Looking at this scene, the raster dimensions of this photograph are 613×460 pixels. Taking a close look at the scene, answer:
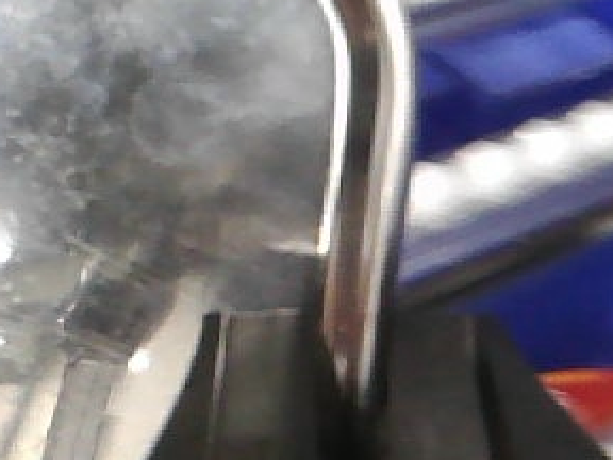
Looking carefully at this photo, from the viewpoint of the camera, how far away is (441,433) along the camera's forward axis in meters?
0.101

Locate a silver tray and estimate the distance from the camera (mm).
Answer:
[35,50], 149 mm

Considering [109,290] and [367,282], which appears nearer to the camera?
[367,282]

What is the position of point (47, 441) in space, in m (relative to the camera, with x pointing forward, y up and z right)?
(0.158, -0.030, -0.037)

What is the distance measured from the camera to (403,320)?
118 mm

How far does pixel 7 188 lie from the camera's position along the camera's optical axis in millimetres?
153

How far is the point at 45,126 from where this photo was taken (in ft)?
0.494

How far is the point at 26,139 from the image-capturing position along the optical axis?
15.1cm

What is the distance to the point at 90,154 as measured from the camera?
15.1cm

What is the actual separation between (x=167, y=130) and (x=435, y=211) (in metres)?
0.330

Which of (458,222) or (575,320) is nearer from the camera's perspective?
(458,222)

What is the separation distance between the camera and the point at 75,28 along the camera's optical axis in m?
0.149

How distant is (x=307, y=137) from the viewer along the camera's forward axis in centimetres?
14.8

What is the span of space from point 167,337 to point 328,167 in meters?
0.035

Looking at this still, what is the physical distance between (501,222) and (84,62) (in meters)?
0.358

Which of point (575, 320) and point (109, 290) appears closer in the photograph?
point (109, 290)

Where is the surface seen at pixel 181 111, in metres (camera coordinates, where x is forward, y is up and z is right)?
(0.149, 0.017, -0.018)

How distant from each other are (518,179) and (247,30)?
0.363 m
